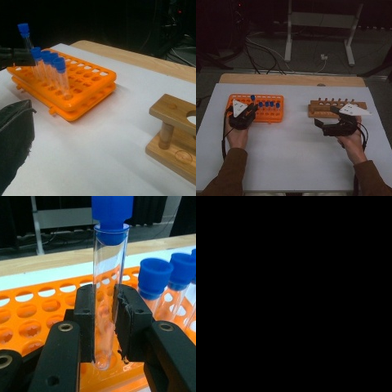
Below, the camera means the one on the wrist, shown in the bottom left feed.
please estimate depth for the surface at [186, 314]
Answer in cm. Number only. 13.8
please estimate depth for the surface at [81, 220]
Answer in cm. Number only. 165.3
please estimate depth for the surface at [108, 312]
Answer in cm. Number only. 8.0
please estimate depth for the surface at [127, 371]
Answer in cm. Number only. 12.2
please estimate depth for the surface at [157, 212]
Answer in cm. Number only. 242.9
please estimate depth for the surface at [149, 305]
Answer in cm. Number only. 9.1
